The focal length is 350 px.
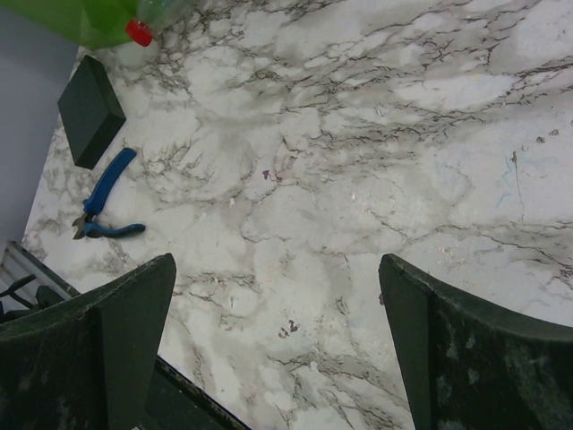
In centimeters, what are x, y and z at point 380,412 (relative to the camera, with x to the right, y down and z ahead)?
(6.1, 13.0, 23.2)

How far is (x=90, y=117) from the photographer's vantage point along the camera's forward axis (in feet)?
1.613

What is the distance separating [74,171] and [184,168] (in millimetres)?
273

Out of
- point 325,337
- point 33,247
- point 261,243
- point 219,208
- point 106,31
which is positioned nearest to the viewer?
point 325,337

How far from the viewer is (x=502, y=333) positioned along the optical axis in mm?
64

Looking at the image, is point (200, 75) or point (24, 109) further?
point (24, 109)

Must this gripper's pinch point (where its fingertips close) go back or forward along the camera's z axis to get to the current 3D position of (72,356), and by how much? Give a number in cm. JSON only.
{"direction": "back", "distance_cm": 6.9}

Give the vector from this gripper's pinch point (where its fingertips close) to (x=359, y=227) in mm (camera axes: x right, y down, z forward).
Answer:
(58, -12, 114)

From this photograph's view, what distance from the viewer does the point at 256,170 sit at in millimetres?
332

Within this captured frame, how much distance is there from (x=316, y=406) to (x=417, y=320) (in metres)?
0.189

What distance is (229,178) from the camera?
0.350 meters

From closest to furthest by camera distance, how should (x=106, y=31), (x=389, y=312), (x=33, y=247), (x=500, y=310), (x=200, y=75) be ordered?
1. (x=500, y=310)
2. (x=389, y=312)
3. (x=200, y=75)
4. (x=106, y=31)
5. (x=33, y=247)

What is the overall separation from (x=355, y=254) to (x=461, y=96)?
0.432ft

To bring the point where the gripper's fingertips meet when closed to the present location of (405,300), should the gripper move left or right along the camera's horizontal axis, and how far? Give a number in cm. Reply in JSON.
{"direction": "right", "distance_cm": 4.4}

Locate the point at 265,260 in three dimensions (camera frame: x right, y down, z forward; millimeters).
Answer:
(-21, 37, 307)

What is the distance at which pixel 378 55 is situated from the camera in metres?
0.279

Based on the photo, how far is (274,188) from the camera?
316mm

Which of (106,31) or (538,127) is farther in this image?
(106,31)

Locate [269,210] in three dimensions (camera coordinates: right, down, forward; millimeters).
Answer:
(-18, -6, 315)

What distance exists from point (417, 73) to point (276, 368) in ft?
0.830

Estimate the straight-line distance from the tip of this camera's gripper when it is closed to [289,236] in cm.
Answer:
14.8

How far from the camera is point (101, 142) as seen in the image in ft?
1.614

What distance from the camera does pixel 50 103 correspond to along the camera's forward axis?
0.648 meters

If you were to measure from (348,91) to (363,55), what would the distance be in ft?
0.106

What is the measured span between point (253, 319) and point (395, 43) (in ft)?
0.830

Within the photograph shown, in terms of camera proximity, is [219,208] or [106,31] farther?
[106,31]

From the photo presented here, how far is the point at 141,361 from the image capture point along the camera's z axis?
4.56 inches
